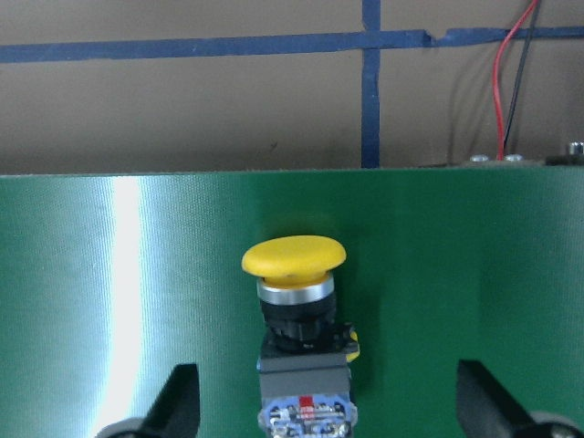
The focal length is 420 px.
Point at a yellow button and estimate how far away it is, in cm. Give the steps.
Location: (290, 262)
Edge pixels: (242, 261), (343, 261)
Apparent size = 343 - 242 = 101 px
Real size ≈ 4.0 cm
Depth = focal length × real size / apparent size = 420 × 4.0 / 101 = 16.6 cm
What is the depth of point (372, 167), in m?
0.245
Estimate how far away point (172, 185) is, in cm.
17.9
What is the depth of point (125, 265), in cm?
18.4
